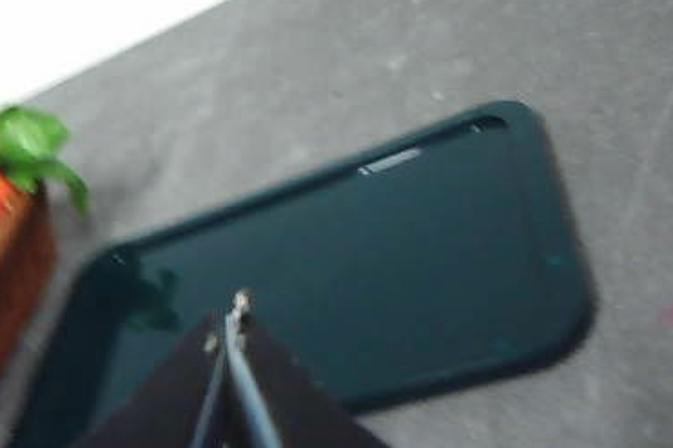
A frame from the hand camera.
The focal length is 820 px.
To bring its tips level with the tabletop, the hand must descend 0.148 meters.
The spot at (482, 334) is 0.000 meters above the tabletop.
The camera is 0.226 meters above the tabletop.
